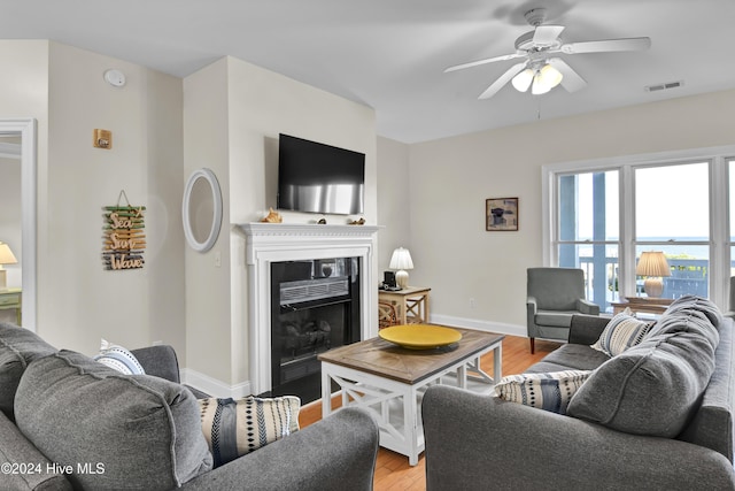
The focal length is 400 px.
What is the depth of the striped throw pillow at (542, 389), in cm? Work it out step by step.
Edges: (494, 388), (584, 383)
Physical span ≈ 32.2 cm
Apparent span = √((584 − 494)² + (388 − 383)²) = 90 px
Distance = focal length × physical span ÷ apparent span = 400 × 32.2 ÷ 90 = 143.1 cm
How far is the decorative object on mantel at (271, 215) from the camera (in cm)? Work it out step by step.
Edges: (260, 219), (283, 219)
Physical span ≈ 18.4 cm
Apparent span = 283 − 260 = 23 px
Distance = focal length × physical span ÷ apparent span = 400 × 18.4 ÷ 23 = 320.0 cm
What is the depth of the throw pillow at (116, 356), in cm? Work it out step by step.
Edges: (97, 353), (145, 373)
Physical span ≈ 19.7 cm
Apparent span = √((145 − 97)² + (373 − 353)²) = 52 px
Distance = focal length × physical span ÷ apparent span = 400 × 19.7 ÷ 52 = 151.5 cm
